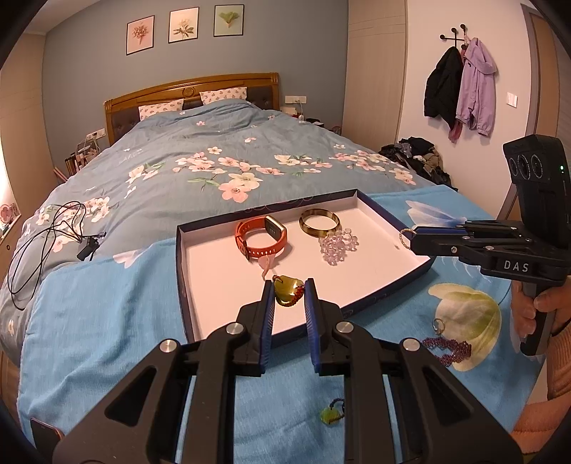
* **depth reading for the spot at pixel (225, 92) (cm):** 164
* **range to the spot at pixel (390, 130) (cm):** 182
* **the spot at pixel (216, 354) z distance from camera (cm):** 6
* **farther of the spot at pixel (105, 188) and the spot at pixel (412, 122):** spot at pixel (412, 122)
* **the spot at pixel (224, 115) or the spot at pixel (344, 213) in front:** spot at pixel (344, 213)
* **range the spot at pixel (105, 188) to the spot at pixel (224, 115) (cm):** 117
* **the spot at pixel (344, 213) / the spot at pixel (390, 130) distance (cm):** 196
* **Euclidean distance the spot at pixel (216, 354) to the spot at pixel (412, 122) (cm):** 213
